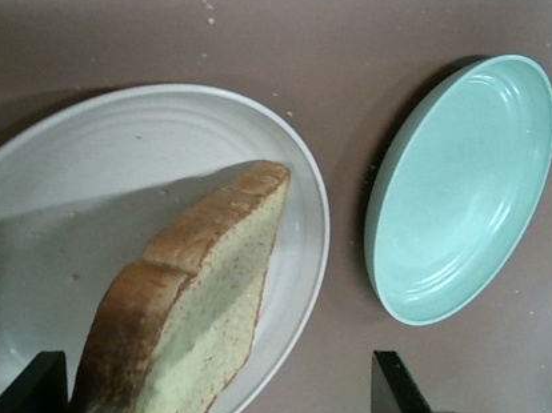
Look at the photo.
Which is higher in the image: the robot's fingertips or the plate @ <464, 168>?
The plate @ <464, 168>
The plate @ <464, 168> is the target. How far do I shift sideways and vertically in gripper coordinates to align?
16.8 cm to the right / 4.1 cm up
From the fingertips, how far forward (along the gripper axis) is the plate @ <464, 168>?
22.6 cm
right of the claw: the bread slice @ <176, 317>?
Nope
